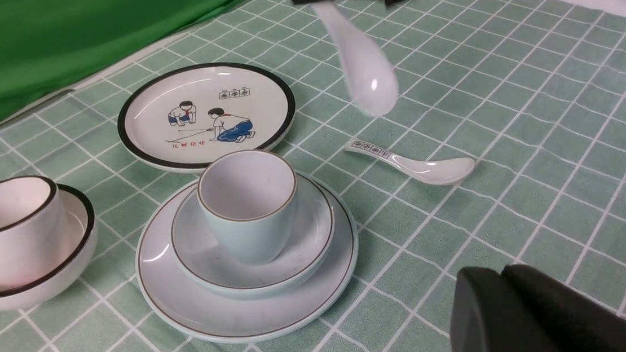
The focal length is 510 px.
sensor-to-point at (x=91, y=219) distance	0.397 metres
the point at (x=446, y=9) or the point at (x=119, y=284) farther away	the point at (x=446, y=9)
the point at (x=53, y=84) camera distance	0.608 metres
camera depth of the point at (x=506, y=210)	0.464 metres
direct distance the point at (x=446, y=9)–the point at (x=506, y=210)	0.393 metres
